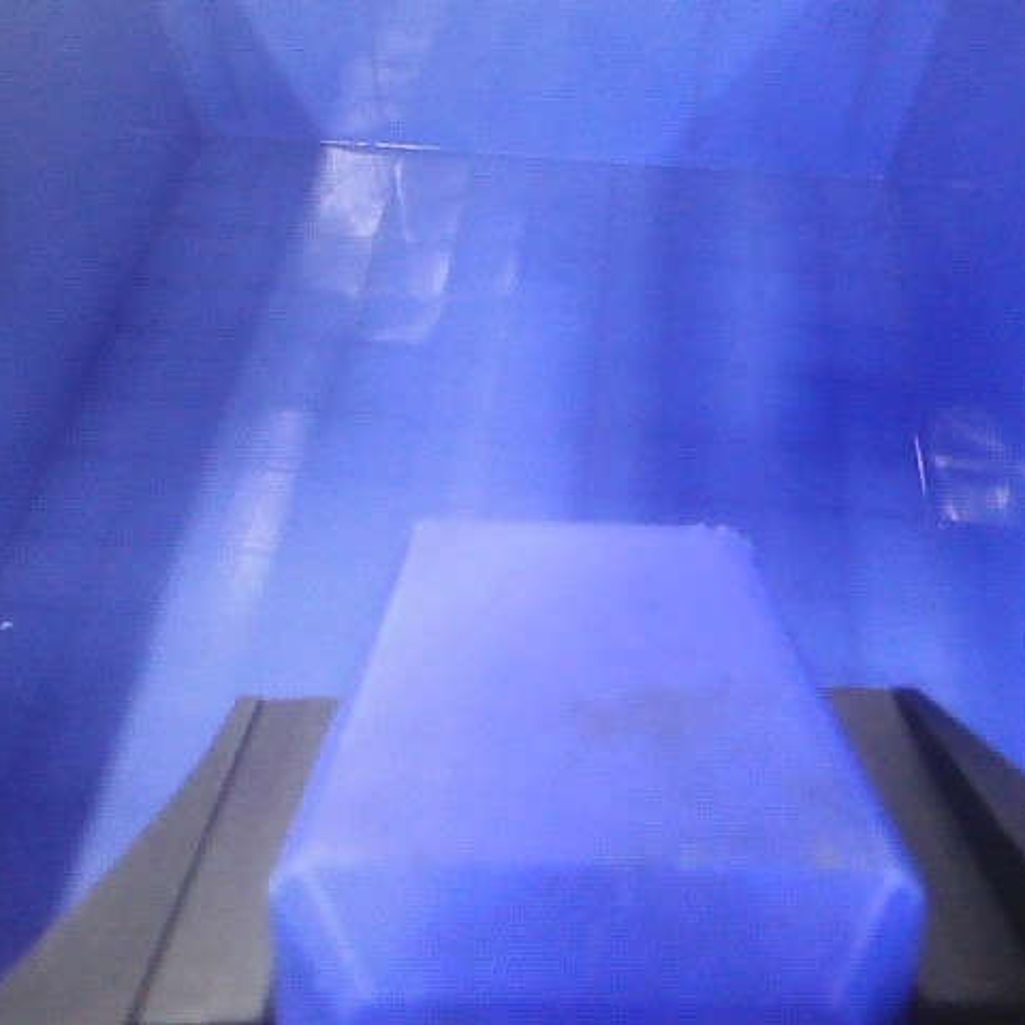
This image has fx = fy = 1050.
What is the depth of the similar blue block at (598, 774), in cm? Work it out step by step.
Physical span ≈ 3.9 cm
Endpoints: (314, 774), (859, 774)
Apparent span = 859 − 314 = 545 px
Depth = focal length × physical span / apparent span = 1050 × 3.9 / 545 = 7.5 cm
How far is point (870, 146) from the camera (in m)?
0.46
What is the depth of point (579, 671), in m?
0.09
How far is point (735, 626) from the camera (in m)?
0.09
